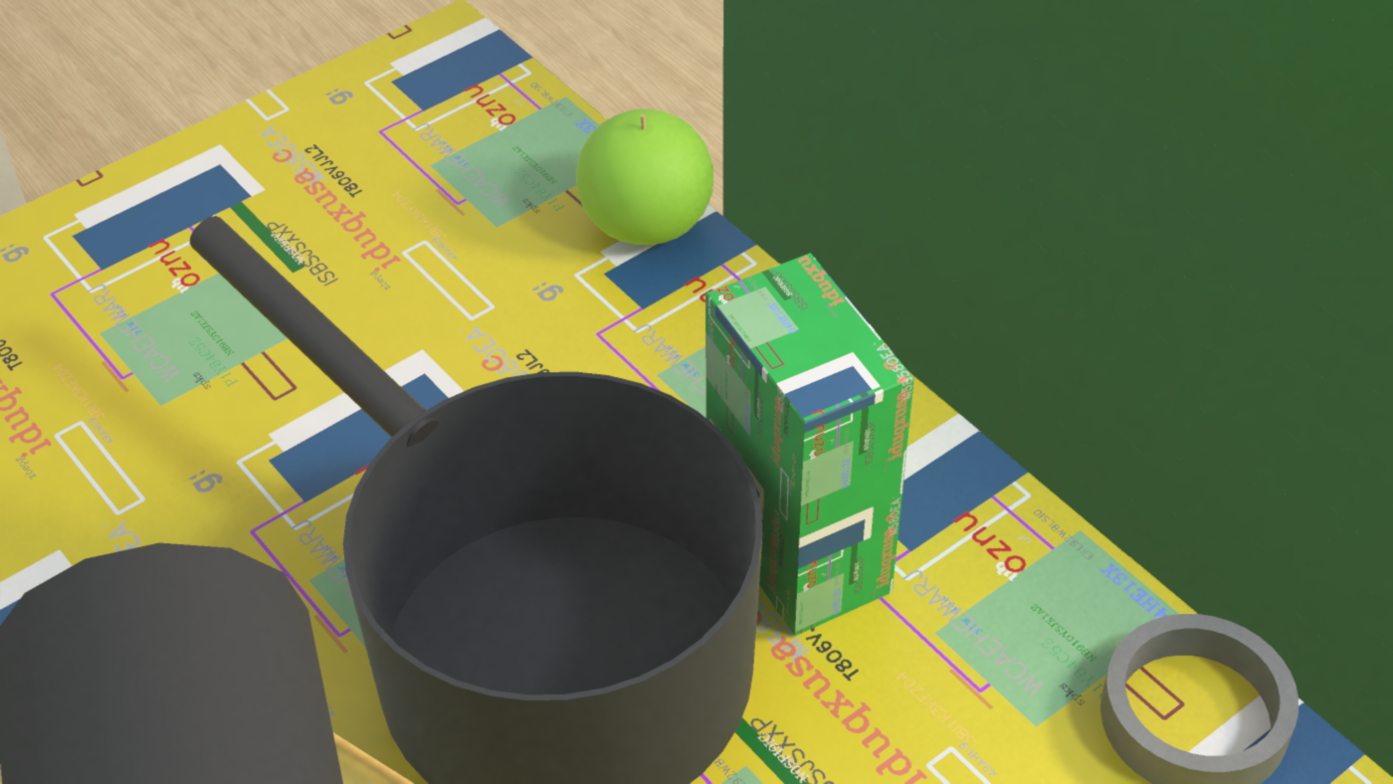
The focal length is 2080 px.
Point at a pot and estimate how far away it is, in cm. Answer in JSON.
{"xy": [538, 564], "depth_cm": 111.9}
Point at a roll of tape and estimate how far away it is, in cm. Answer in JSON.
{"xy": [1223, 651], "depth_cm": 107.0}
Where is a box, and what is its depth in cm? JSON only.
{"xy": [812, 435], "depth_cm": 97.5}
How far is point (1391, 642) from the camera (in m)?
1.378
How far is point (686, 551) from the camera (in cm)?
112.4
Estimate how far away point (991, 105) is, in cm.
144.6
